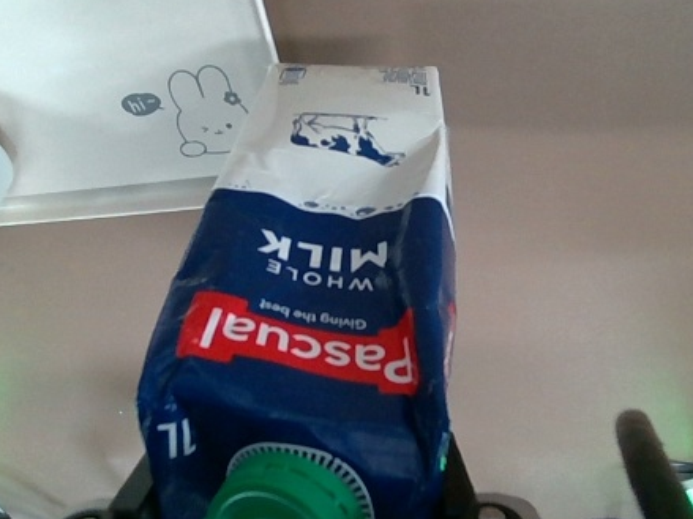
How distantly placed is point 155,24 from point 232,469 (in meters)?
0.32

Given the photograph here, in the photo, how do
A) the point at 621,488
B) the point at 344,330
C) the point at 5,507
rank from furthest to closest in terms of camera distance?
the point at 5,507, the point at 621,488, the point at 344,330

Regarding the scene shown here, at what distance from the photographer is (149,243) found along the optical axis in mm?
487

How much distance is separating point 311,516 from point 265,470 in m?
0.01

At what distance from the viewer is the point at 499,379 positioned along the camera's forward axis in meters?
0.54

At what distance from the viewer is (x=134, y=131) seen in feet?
1.36

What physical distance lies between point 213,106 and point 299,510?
0.33 m

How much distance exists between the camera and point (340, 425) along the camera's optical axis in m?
0.12

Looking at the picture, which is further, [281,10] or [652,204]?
[652,204]

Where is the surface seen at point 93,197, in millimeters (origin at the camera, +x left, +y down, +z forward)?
(191, -47, 458)

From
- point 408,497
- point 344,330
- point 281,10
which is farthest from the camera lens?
point 281,10

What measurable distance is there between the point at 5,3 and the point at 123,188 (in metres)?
0.14

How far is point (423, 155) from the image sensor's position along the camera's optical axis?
20.5cm

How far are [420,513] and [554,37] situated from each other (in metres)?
0.30

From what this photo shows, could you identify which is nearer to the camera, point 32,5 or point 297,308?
point 297,308

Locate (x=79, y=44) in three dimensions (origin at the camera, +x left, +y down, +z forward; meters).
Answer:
(0.168, -0.135, 0.376)

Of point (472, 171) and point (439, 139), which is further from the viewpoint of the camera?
point (472, 171)

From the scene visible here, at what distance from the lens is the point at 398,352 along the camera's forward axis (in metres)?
0.13

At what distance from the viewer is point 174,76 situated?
382 millimetres

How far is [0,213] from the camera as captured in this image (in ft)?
1.58

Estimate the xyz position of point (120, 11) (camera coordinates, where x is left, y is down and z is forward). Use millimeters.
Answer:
(135, -149, 358)

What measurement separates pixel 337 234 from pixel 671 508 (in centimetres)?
9.8

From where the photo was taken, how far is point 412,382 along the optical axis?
0.13m
